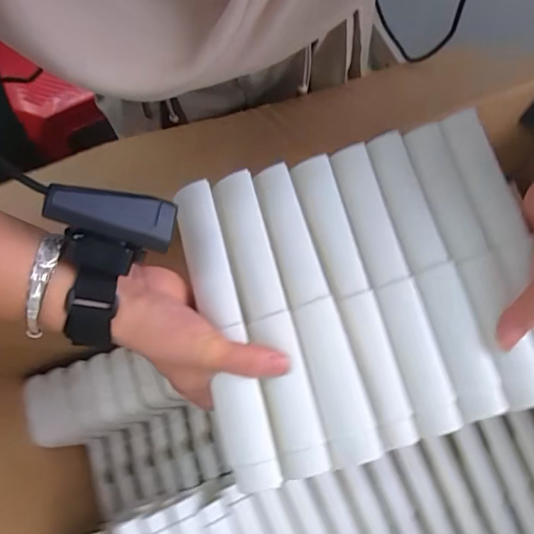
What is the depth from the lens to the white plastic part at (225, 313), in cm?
30.5
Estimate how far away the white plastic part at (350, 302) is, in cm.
31.4
